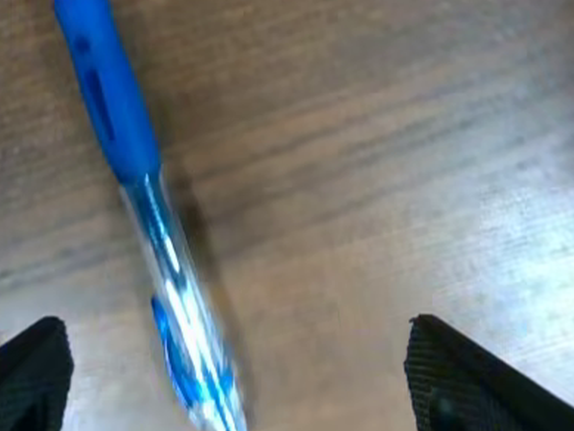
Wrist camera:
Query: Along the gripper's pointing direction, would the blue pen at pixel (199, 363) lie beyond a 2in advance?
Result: no
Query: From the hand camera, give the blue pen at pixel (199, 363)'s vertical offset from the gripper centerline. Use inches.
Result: 1.1 down
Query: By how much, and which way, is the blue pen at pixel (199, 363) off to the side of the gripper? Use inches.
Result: 0.4 left
